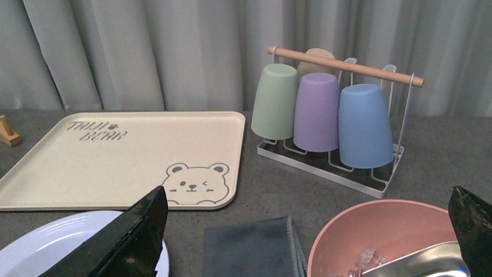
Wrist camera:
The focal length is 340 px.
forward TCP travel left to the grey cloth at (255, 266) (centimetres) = 18.8
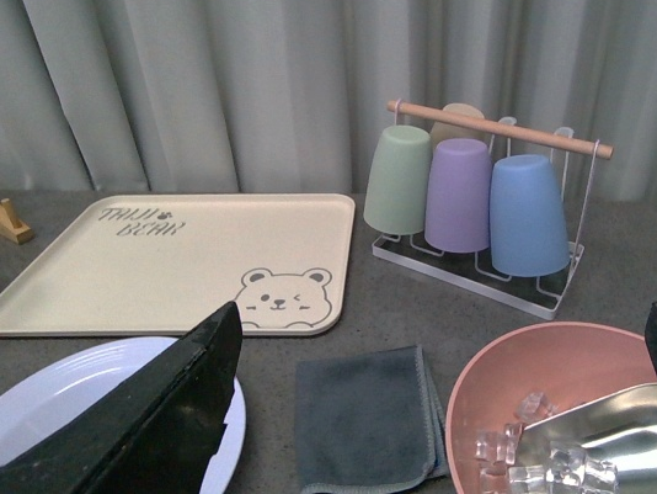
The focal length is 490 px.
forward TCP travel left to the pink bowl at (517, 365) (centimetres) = 18.6
